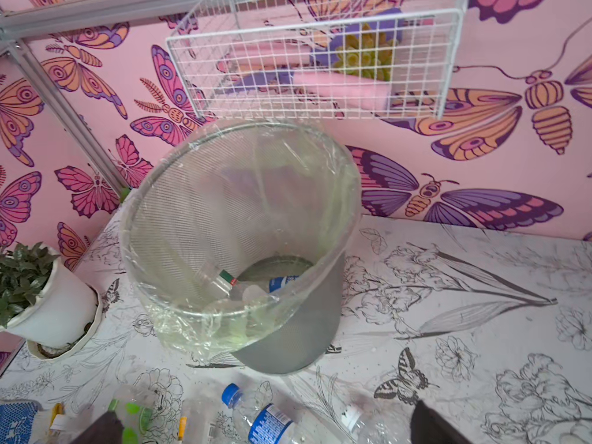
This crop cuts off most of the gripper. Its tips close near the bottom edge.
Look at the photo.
how far is the hand from the blue label at (271,422) at the finger tips
Report lengths in cm.
Answer:
The distance from the fingertips to the blue label at (271,422) is 34.7 cm.
